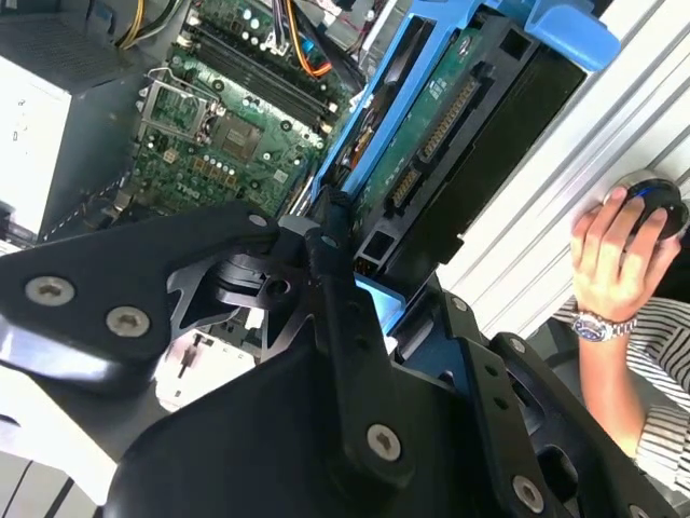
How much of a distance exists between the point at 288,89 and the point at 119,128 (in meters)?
0.163

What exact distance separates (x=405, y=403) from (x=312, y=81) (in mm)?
374

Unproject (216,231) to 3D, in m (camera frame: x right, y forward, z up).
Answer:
(-0.029, 0.098, 0.006)

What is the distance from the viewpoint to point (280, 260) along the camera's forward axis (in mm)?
112

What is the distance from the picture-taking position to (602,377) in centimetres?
58.3

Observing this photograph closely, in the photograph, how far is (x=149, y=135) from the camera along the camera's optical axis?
44.1 centimetres

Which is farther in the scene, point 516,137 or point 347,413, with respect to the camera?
point 516,137

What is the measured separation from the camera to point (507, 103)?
10.2cm

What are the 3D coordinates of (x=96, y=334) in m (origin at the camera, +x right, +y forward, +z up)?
(-0.037, 0.063, -0.011)

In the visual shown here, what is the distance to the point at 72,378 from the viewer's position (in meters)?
0.062

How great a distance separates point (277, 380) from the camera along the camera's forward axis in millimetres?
74

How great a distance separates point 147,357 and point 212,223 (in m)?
0.043

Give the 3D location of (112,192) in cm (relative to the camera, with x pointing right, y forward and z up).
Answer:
(-24.5, 45.2, 6.8)

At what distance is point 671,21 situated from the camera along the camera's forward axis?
38.4cm

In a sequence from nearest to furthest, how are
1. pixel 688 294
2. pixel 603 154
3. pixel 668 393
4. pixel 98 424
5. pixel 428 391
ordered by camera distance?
pixel 98 424 < pixel 428 391 < pixel 603 154 < pixel 688 294 < pixel 668 393

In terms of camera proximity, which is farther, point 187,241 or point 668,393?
point 668,393

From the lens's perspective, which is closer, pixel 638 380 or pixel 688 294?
pixel 688 294

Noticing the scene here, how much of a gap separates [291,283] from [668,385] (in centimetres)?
85.7

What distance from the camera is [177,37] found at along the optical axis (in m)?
0.399

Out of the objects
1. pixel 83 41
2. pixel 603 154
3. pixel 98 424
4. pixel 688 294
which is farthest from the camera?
pixel 688 294

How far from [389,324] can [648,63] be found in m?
0.439

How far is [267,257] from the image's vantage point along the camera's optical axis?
0.108 m

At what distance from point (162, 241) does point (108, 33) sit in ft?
1.370
